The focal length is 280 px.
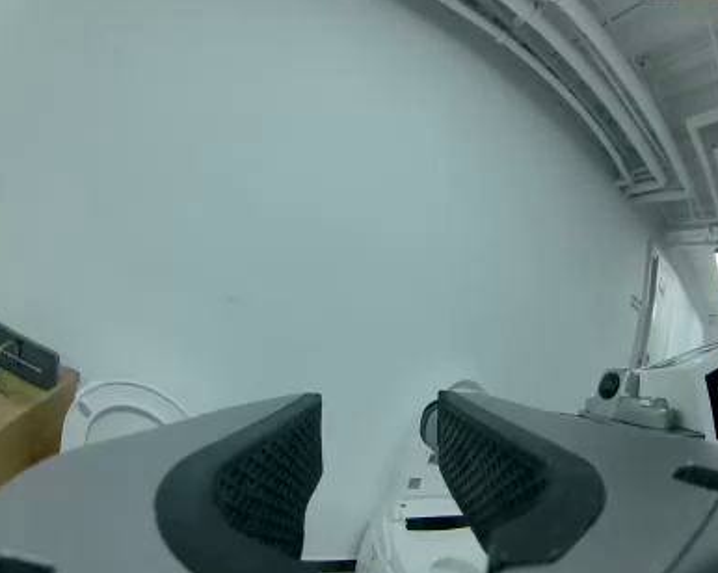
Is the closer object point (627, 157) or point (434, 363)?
point (434, 363)

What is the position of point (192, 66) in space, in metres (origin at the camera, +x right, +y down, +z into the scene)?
(-0.607, -0.759, 0.750)

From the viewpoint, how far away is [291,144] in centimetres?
88.3

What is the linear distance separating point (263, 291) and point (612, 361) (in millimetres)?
2420

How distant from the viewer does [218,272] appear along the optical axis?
826 mm

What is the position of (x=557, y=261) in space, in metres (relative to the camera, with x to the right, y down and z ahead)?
(1.108, -0.124, 1.362)

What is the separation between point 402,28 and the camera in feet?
3.32

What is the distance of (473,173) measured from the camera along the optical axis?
1.15 meters

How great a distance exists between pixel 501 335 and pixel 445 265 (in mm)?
462

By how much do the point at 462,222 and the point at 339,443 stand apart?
999 millimetres

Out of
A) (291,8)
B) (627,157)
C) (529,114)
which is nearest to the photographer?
(291,8)

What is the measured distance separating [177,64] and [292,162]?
57.8 cm

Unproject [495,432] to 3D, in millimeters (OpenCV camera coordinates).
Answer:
(35, 39, 65)

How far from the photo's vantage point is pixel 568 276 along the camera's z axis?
140.4 centimetres

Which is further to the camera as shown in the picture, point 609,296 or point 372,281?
point 609,296

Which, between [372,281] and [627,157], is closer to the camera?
[372,281]

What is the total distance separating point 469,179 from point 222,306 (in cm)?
110.3

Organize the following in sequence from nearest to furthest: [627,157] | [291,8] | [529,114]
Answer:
[291,8], [529,114], [627,157]

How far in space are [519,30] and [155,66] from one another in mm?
1787

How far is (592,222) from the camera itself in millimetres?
1515

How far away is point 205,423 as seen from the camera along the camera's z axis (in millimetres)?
73

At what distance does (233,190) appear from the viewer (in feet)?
2.73

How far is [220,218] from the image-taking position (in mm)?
823
